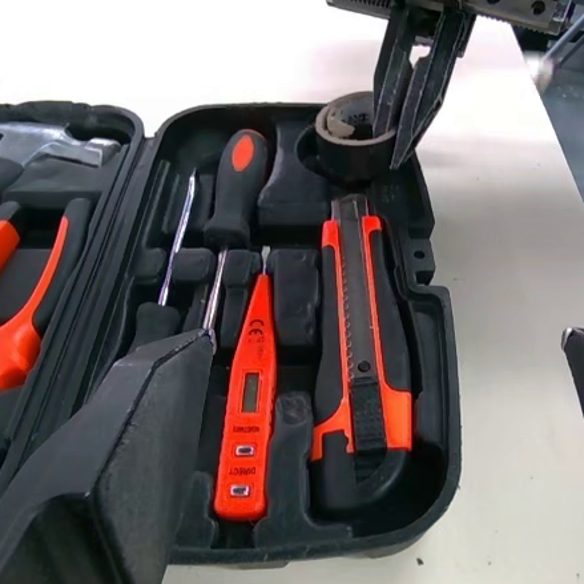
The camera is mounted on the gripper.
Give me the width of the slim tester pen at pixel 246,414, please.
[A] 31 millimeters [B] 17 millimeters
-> B
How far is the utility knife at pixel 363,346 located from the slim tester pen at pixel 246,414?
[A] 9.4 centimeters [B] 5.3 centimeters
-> B
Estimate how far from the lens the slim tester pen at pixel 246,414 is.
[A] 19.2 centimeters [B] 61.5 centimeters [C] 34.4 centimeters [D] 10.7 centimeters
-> A
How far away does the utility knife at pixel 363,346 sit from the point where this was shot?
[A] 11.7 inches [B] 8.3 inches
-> B
